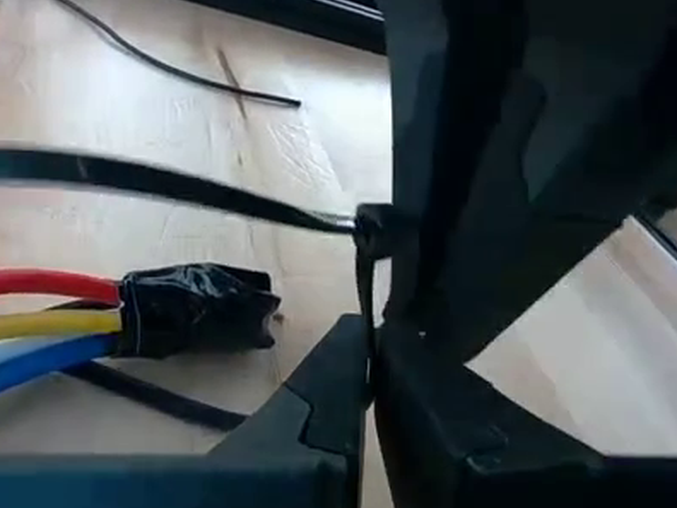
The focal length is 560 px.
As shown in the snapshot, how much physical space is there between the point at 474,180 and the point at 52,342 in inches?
3.47

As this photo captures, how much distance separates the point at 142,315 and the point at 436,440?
7.7 centimetres

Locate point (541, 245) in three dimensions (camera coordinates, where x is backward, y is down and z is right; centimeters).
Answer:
(-9.1, -0.1, 3.3)

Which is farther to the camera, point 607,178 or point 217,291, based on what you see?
point 217,291

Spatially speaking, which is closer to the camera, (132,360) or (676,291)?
(132,360)

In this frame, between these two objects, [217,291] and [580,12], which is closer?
[580,12]

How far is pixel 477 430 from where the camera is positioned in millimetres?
64

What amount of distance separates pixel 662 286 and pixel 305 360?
20.9 cm

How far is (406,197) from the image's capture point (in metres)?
0.10

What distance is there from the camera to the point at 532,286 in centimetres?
9.7

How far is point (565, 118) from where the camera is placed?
76mm

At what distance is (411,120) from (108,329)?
0.249ft

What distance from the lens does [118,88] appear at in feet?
0.70

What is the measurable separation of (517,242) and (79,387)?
0.09 meters

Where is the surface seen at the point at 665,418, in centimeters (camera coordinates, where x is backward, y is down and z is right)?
(-17.0, 4.9, 9.8)

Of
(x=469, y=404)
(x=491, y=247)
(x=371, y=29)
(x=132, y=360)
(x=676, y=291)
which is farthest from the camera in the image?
(x=371, y=29)

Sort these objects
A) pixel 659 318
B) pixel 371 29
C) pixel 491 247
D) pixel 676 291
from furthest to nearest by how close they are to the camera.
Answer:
pixel 371 29 → pixel 676 291 → pixel 659 318 → pixel 491 247

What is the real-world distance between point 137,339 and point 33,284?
0.079 feet

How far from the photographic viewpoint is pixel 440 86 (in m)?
0.08

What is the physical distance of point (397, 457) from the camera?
8.5cm

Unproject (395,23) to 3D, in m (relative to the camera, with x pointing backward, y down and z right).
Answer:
(-0.090, -0.038, 0.009)

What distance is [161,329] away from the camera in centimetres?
12.2

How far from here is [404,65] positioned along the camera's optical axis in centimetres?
9.1
